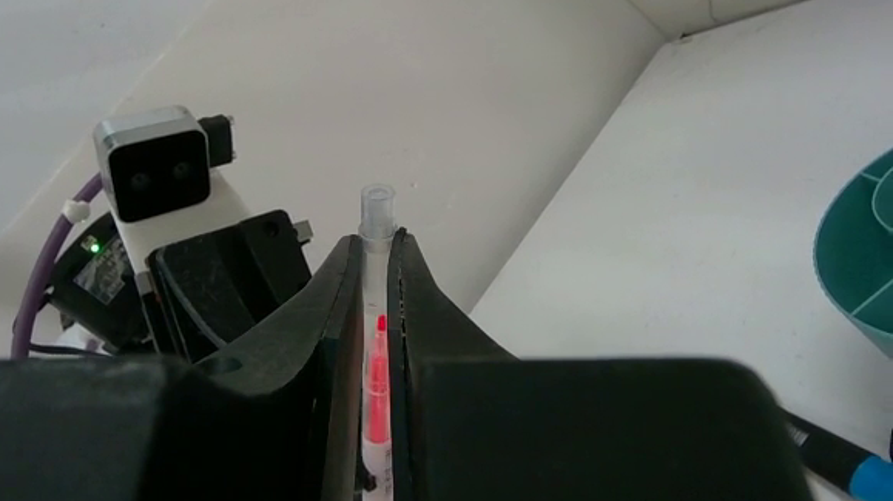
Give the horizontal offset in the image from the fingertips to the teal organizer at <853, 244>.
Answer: Right: 10.7 in
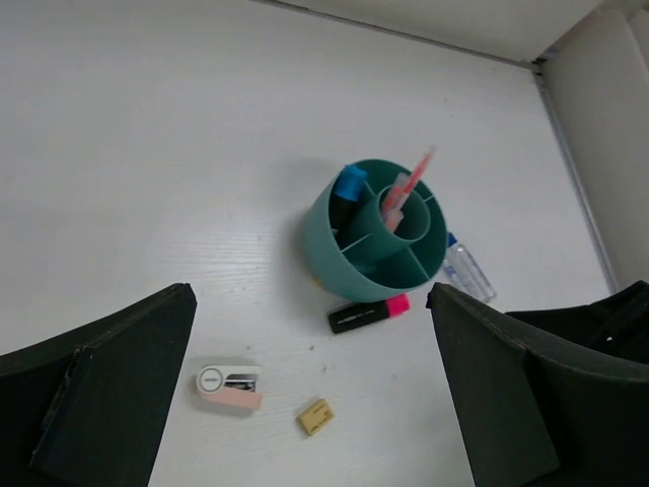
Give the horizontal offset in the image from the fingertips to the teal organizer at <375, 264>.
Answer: Right: 2.4 in
